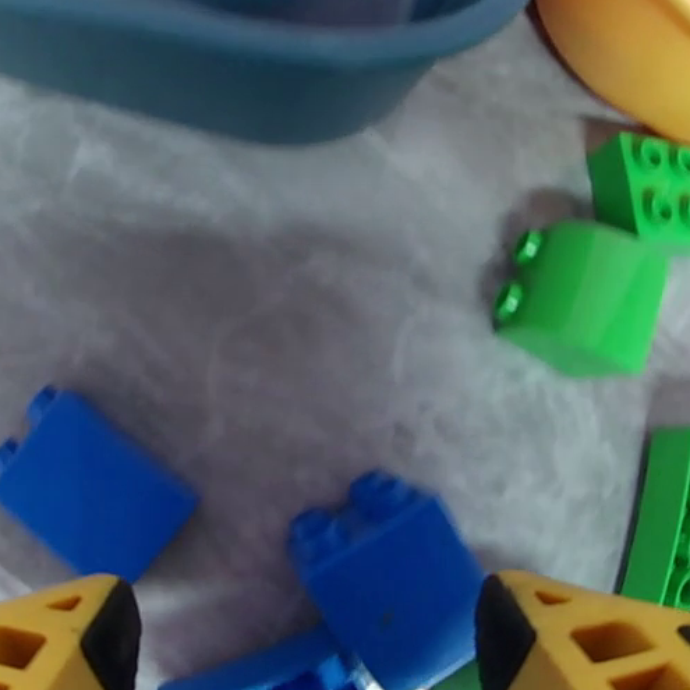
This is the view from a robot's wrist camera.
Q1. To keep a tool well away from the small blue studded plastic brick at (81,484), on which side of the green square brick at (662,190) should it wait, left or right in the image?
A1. right

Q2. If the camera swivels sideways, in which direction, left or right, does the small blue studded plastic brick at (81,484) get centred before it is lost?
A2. left

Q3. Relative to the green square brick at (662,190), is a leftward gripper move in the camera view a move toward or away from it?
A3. away from

